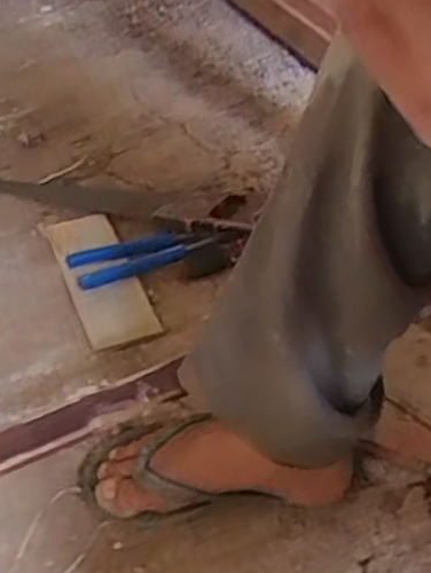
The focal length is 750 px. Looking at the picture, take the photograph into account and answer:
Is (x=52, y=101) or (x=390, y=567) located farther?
(x=52, y=101)

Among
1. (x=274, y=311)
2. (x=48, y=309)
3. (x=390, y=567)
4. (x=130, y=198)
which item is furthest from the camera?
(x=130, y=198)

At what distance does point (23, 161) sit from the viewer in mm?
1095

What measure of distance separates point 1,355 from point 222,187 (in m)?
0.384

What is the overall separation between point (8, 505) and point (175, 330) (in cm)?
26.2

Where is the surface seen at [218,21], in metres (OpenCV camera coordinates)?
(0.006, -0.513, 1.412)

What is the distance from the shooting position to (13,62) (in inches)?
50.69

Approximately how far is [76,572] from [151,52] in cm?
91.8

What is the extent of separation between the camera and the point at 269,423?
1.941ft

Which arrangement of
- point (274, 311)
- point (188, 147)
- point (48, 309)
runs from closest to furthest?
point (274, 311) < point (48, 309) < point (188, 147)

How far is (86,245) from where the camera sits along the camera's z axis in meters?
0.948

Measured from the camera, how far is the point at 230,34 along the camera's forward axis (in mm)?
1377

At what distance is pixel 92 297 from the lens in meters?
0.914

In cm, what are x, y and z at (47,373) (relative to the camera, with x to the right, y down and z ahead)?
(-18.6, 9.4, 83.9)

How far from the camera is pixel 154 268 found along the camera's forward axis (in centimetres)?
92.8

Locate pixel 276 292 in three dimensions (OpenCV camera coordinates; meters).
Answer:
(0.041, 0.003, 0.509)

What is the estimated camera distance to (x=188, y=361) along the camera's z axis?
658mm

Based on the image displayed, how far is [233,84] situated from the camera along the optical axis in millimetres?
1251

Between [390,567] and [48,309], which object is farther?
[48,309]

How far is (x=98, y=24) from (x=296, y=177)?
3.501 feet

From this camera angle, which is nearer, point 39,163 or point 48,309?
point 48,309

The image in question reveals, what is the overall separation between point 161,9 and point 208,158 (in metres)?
0.502
